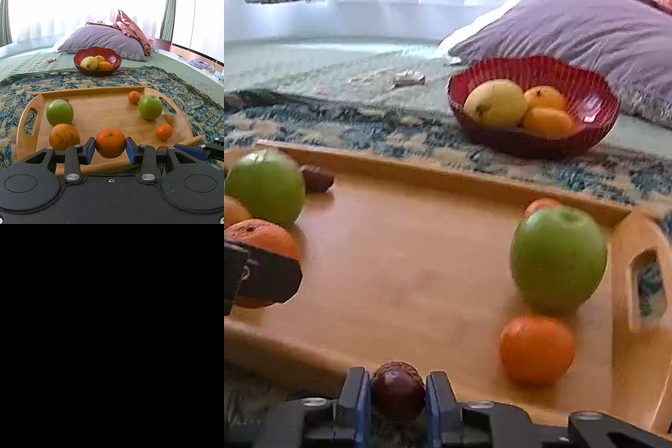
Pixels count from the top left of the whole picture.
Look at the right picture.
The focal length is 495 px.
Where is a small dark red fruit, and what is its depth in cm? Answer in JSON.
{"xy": [397, 389], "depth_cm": 13.1}
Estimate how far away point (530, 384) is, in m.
0.226
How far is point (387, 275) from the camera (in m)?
0.303
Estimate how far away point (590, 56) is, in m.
0.846
